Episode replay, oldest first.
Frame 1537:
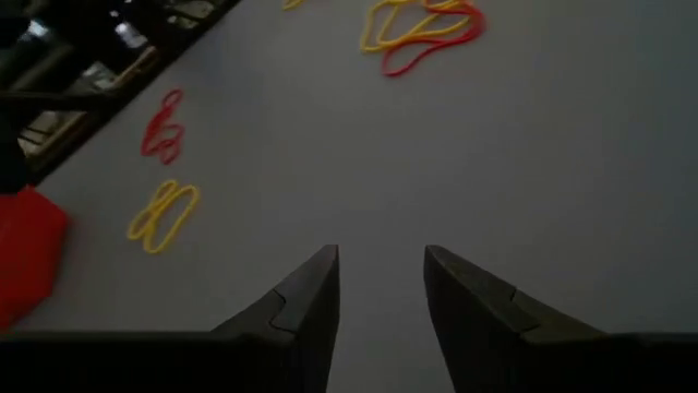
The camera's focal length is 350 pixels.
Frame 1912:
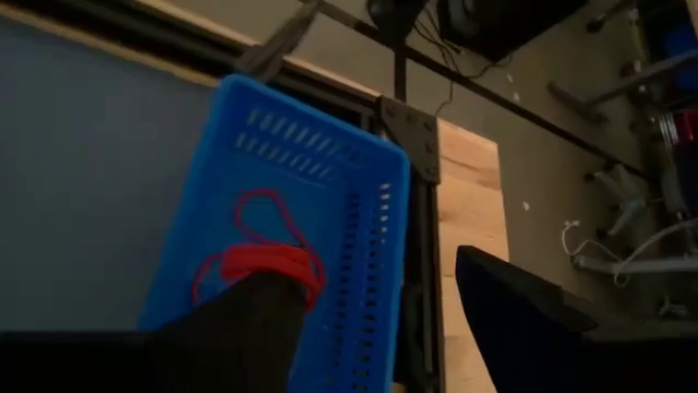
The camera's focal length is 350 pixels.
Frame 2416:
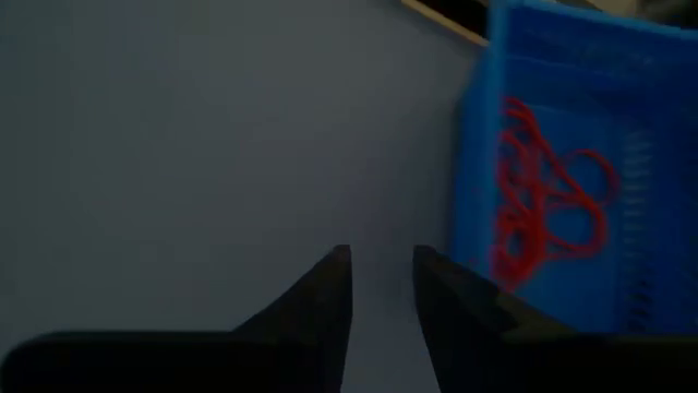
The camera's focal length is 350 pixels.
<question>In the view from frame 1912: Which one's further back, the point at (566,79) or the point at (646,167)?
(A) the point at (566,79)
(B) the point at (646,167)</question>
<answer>(B) the point at (646,167)</answer>
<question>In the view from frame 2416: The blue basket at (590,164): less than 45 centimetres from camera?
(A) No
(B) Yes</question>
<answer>(B) Yes</answer>
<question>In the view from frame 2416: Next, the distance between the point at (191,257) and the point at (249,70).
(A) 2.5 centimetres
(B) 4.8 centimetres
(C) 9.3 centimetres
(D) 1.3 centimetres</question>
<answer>(C) 9.3 centimetres</answer>
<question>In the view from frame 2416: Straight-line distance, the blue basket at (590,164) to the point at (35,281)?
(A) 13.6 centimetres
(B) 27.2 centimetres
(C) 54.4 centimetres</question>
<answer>(B) 27.2 centimetres</answer>
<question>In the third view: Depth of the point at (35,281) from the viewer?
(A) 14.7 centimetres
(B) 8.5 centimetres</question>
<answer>(A) 14.7 centimetres</answer>
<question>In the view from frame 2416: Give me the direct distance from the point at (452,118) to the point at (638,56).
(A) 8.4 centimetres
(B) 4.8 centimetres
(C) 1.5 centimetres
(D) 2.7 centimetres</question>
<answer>(A) 8.4 centimetres</answer>
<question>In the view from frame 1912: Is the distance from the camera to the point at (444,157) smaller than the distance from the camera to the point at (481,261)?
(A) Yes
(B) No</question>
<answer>(B) No</answer>
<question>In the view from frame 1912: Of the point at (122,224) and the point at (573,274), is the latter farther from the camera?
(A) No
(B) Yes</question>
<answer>(B) Yes</answer>
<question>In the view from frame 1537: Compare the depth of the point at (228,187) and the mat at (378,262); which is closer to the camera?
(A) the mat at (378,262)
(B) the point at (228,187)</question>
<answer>(A) the mat at (378,262)</answer>
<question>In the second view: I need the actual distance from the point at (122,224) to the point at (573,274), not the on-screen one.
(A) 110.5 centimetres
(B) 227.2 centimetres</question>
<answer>(B) 227.2 centimetres</answer>
